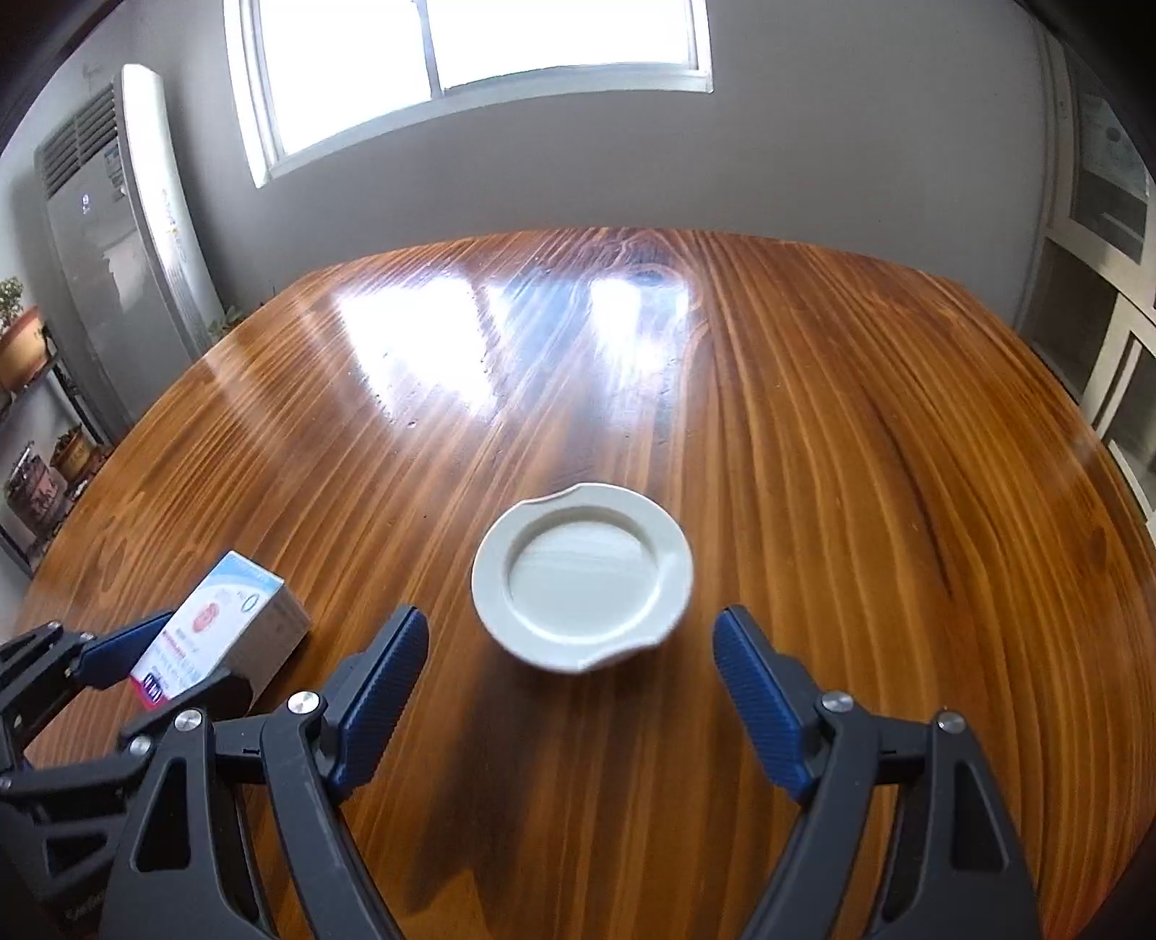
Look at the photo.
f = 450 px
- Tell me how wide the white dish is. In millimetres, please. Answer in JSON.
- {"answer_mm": 62}
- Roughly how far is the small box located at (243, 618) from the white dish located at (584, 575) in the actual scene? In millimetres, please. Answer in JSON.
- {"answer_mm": 115}
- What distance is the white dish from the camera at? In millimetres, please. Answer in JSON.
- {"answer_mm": 126}
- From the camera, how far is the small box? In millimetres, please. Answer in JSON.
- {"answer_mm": 115}
